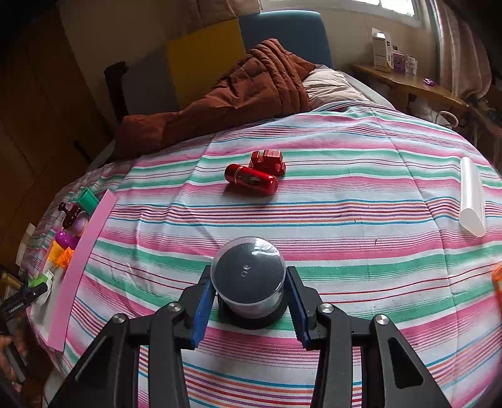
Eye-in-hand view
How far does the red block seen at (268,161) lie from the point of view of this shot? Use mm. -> 234 mm
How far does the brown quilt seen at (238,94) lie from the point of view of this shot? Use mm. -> 359 mm
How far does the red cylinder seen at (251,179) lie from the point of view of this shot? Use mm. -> 225 mm
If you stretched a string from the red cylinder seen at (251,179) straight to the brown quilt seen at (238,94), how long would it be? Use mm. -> 265 mm
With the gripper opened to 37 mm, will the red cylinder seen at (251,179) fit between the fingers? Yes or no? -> yes
